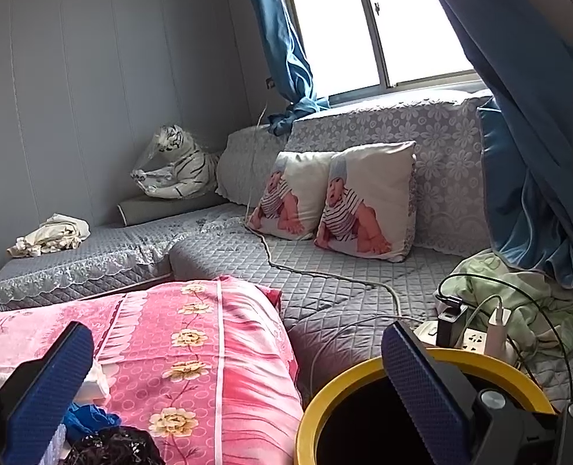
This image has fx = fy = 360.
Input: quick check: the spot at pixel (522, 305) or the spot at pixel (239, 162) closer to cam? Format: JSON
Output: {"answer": "spot at pixel (522, 305)"}
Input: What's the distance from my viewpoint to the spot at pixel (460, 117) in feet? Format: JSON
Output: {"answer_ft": 3.3}
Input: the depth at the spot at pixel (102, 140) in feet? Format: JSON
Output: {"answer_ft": 7.3}
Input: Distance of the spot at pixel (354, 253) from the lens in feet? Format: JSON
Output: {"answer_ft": 3.7}
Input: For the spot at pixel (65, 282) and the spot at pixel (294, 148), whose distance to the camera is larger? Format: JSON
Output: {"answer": "spot at pixel (294, 148)"}
